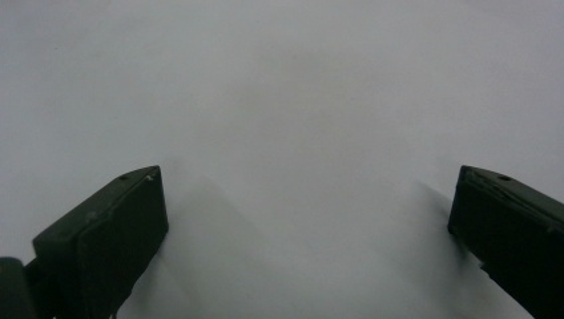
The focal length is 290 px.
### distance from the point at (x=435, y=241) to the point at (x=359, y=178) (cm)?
roughly 3.1 centimetres

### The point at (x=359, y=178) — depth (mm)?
I'd say 103 millimetres.

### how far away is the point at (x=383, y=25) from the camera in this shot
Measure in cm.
The point at (x=383, y=25) sits about 13.6 centimetres away.

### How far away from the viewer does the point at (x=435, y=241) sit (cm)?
9.3 centimetres, roughly.

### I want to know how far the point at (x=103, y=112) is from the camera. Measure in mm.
It's about 116 millimetres away.

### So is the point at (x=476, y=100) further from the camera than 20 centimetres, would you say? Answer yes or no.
No

